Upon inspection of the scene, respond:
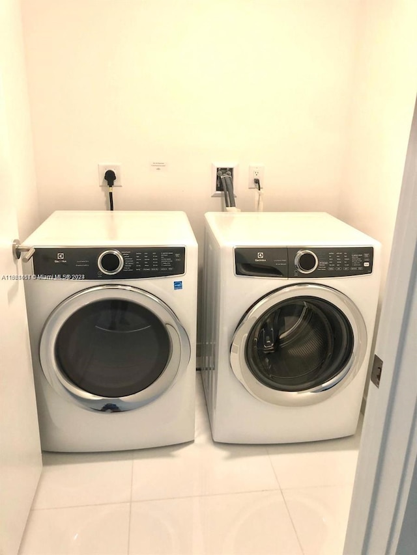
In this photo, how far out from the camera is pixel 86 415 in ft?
5.37

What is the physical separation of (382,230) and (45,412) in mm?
1406

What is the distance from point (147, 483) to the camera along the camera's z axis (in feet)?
5.24

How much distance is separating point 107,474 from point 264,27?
1.81 m

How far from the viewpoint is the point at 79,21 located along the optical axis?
5.81ft

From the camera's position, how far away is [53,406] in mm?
1608

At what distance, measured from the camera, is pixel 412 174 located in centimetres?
63

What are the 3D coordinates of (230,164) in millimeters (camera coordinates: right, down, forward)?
(94, -491, 2010)

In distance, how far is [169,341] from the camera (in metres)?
1.57

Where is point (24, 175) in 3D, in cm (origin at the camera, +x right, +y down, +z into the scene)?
(-70, -38, 176)

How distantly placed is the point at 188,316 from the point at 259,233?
39cm

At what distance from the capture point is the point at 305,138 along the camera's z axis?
2025 mm

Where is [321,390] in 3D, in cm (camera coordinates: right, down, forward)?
(41, 41, 169)

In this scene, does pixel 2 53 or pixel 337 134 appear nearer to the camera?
pixel 2 53

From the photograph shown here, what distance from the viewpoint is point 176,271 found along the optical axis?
59.1 inches

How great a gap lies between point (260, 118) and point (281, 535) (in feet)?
5.15

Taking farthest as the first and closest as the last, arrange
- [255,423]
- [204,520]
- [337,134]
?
1. [337,134]
2. [255,423]
3. [204,520]

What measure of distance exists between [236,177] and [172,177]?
0.28m

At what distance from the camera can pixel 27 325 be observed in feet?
4.67

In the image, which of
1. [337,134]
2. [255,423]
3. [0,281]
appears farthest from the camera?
[337,134]

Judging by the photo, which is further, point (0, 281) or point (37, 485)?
point (37, 485)

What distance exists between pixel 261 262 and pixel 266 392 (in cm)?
48
